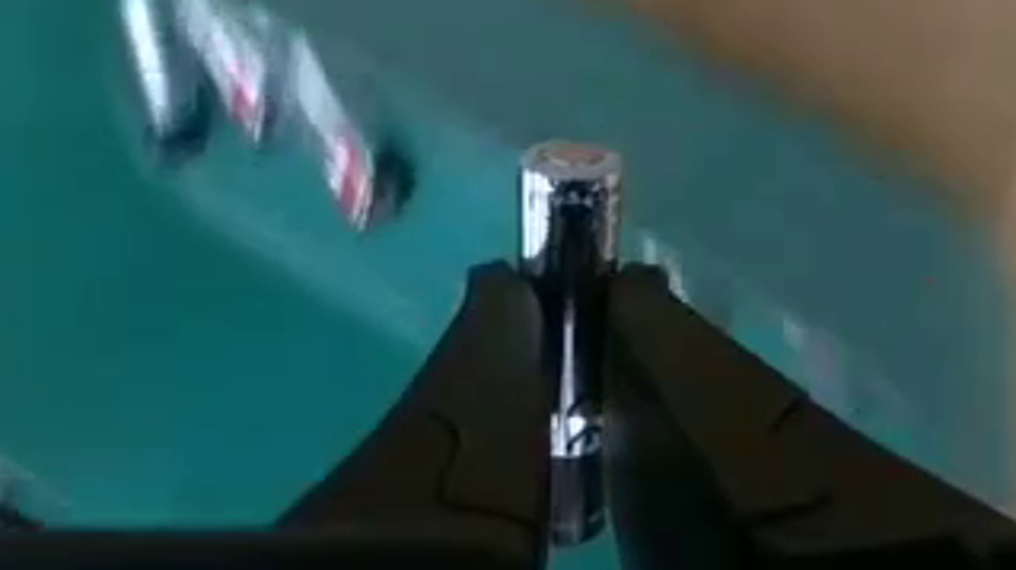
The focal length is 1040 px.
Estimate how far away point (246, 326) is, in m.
0.245
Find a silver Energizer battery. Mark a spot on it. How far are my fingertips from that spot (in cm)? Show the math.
Where the fingertips would meet: pixel (582, 329), depth ≈ 11.0 cm
Silver Energizer battery: pixel (565, 170), depth ≈ 9.5 cm
Forward = object depth − fingertip depth = 9.5 − 11.0 = -1.5 cm
Right of the fingertips ≈ -0.3 cm
Down from the fingertips ≈ -1.7 cm
Distance = √(forward² + right² + down²) = √((-1.5)² + (-0.3)² + (-1.7)²) = 2.3 cm
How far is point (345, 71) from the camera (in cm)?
13.0
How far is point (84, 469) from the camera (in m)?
0.222
